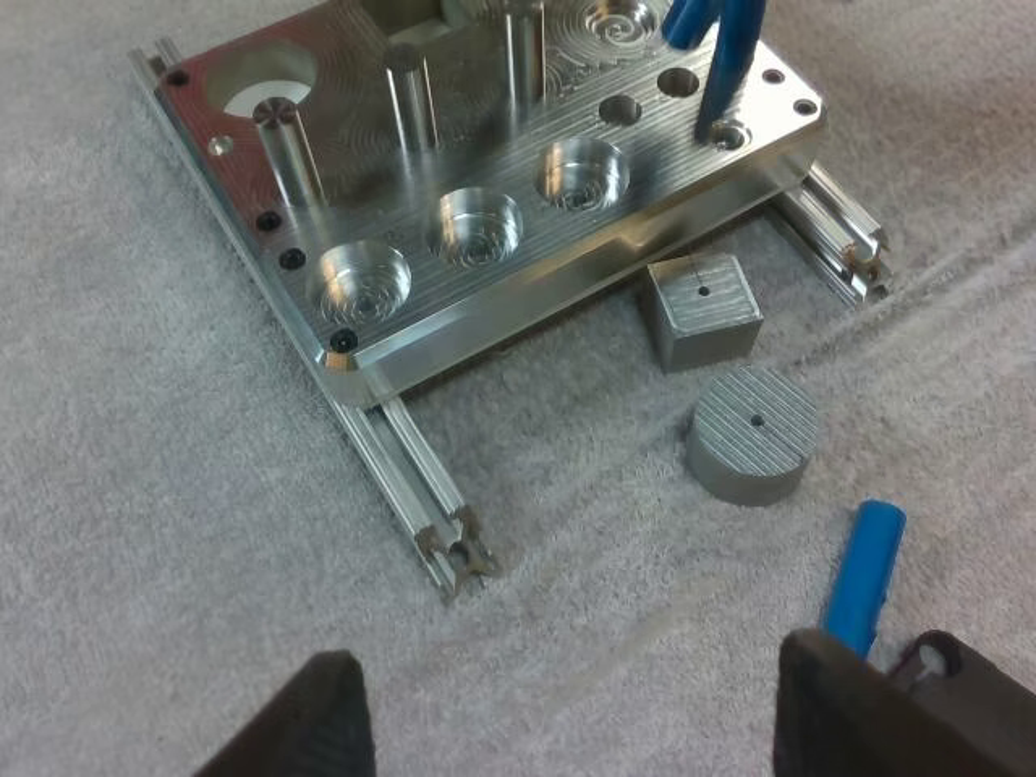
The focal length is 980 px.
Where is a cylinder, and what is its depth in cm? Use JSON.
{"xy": [279, 122], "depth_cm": 36.7}
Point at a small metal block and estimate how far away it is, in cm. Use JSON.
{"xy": [703, 314], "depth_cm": 41.0}
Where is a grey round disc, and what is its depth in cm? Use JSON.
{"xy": [753, 428], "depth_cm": 38.5}
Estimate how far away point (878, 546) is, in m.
0.375
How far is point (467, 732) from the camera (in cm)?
35.8
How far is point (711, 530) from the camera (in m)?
0.394
